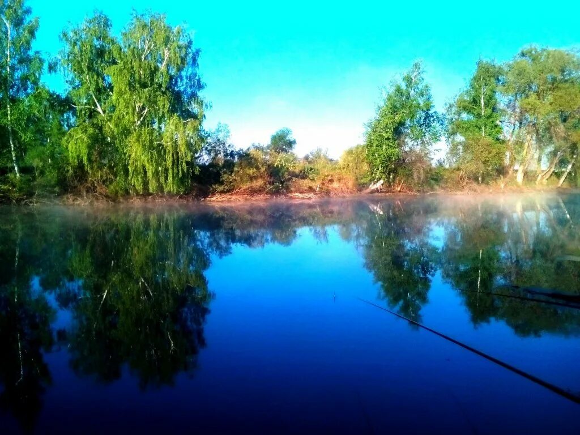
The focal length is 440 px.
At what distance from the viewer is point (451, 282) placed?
7.35 metres

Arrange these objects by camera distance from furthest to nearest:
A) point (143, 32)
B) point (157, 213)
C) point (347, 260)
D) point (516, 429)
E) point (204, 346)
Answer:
point (143, 32) > point (157, 213) > point (347, 260) > point (204, 346) > point (516, 429)

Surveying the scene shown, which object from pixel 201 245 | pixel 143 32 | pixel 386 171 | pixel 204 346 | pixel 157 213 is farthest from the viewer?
pixel 386 171

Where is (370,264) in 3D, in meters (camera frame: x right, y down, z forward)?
(1.65, 0.96, 8.95)

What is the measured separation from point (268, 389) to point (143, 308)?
3.01m

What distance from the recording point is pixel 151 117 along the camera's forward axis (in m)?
25.6

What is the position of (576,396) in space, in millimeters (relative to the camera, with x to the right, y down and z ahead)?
(2334, 1458, 3541)

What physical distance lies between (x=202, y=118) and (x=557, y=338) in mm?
24258

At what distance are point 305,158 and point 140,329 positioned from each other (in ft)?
104

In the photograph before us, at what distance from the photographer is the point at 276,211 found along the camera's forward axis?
22.3m

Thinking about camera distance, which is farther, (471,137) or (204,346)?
(471,137)

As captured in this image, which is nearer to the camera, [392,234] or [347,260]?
[347,260]

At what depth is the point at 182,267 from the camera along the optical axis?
29.4 ft

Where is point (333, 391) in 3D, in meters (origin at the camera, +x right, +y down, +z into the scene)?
(0.37, 1.47, 3.68)

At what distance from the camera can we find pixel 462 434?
3.08 meters

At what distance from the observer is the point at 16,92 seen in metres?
26.2

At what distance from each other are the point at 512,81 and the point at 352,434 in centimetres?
3903

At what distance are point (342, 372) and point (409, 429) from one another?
952 millimetres

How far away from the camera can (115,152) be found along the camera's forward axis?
25500 mm

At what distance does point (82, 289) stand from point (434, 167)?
112 feet

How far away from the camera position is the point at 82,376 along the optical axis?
404 cm

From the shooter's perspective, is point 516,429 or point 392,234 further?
point 392,234

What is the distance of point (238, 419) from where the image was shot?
3.29 metres
